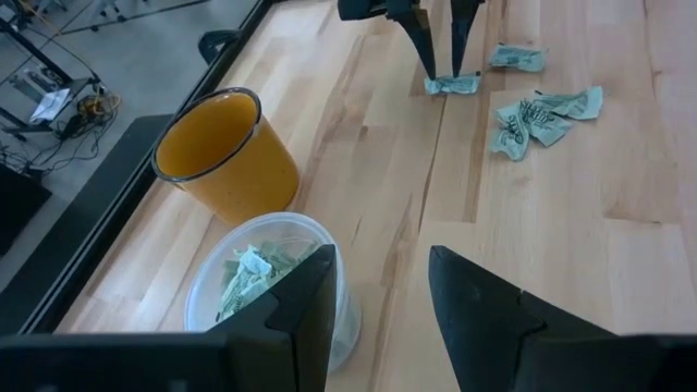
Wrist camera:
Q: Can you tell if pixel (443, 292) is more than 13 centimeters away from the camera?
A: no
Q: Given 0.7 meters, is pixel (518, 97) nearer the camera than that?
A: yes
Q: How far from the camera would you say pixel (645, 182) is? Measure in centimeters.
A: 25.8 centimeters
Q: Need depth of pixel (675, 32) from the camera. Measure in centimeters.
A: 32.3 centimeters
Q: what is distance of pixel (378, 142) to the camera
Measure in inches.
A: 14.5 inches
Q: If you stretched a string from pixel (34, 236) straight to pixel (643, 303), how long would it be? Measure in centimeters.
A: 270.8 centimeters
